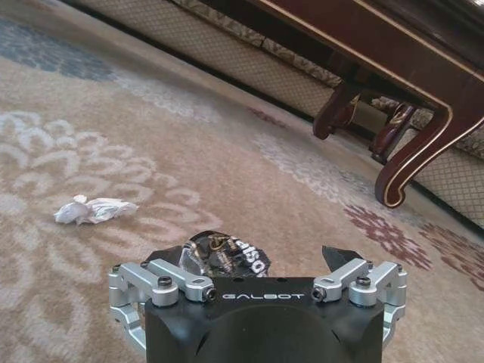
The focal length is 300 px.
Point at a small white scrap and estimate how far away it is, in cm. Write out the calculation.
Position in the image: (96, 211)
Endpoints: (60, 208), (133, 212)
Size in pixels = sqrt((133 - 60)^2 + (212 - 208)^2) = 73 px
Physical size ≈ 7.3 cm
Depth = focal length * physical size / size in pixels = 300 * 7.3 / 73 = 30.0 cm
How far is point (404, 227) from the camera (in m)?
0.785
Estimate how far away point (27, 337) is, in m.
0.178
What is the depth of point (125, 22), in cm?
163.5
